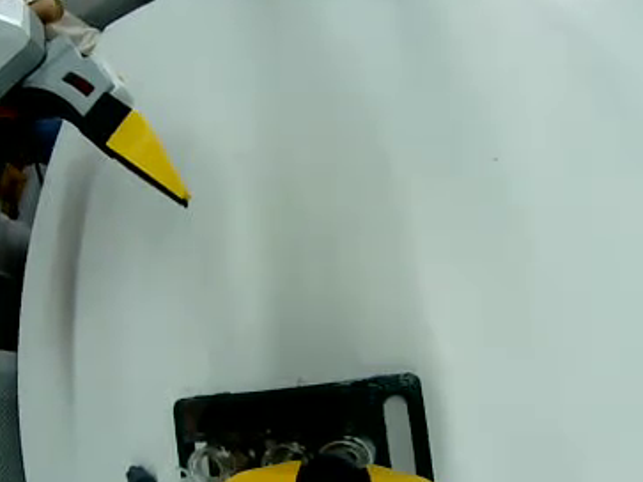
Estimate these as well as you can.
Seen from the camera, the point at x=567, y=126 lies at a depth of twenty-two centimetres.
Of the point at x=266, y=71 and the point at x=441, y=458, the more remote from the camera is the point at x=266, y=71.
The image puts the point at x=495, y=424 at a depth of sixteen centimetres.
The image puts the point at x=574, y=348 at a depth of sixteen centimetres.
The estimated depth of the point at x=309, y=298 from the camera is twenty-one centimetres.
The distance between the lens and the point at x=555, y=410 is fifteen centimetres.
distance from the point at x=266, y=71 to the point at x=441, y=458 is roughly thirty centimetres
